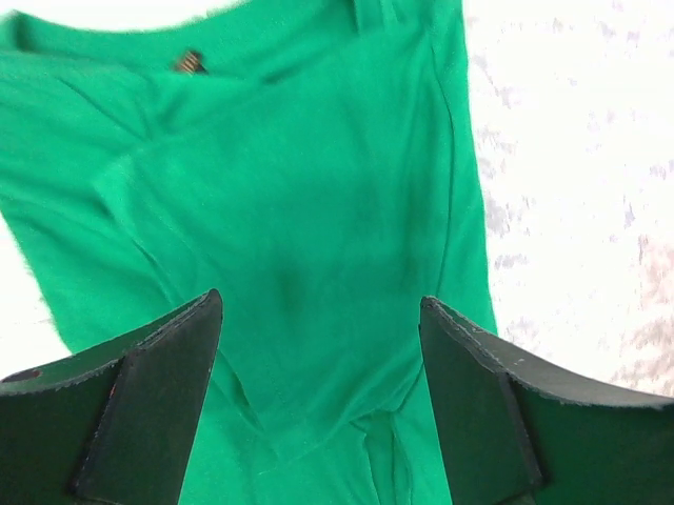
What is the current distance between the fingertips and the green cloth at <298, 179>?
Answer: 3.0in.
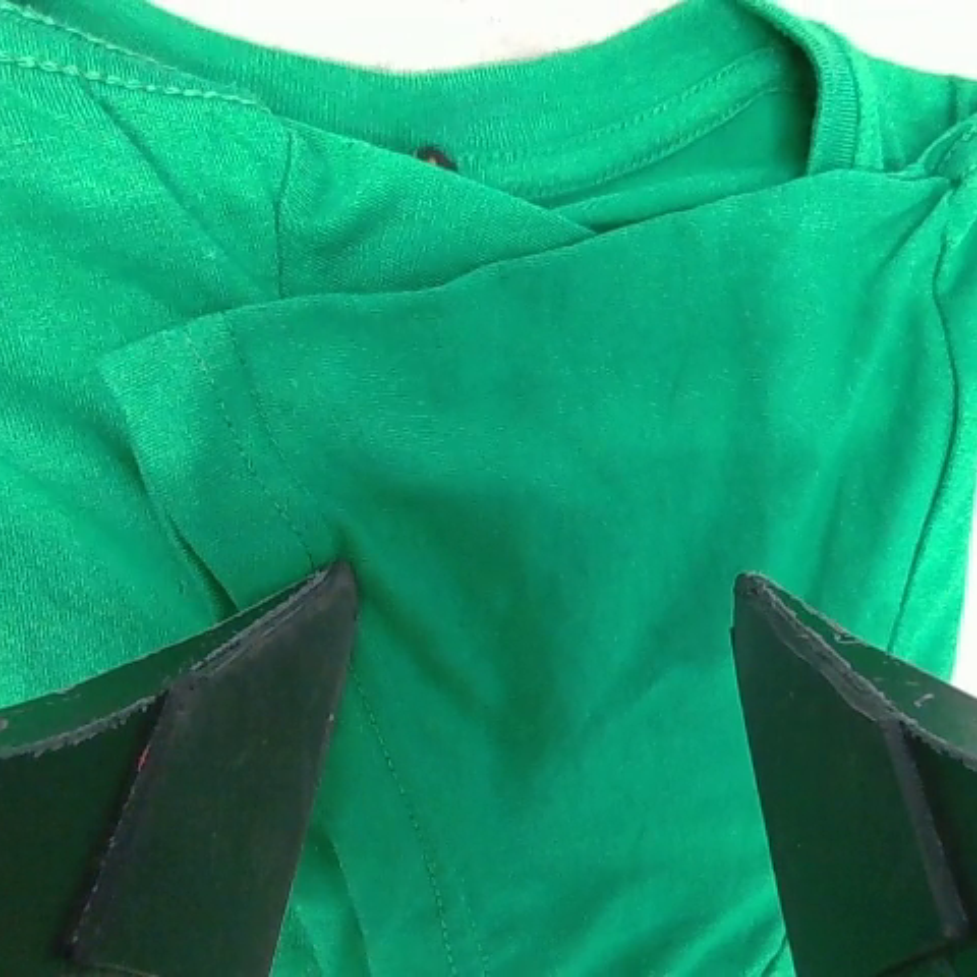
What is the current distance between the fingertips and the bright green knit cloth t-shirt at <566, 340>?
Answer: 1.9in.
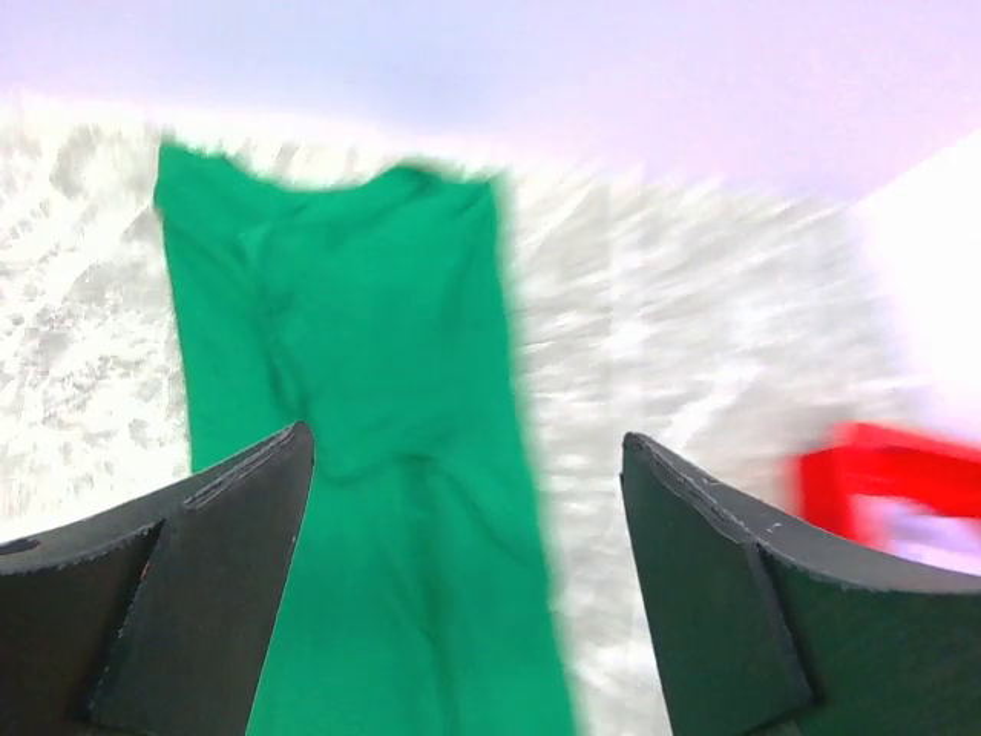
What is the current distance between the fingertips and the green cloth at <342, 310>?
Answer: 10.9in.
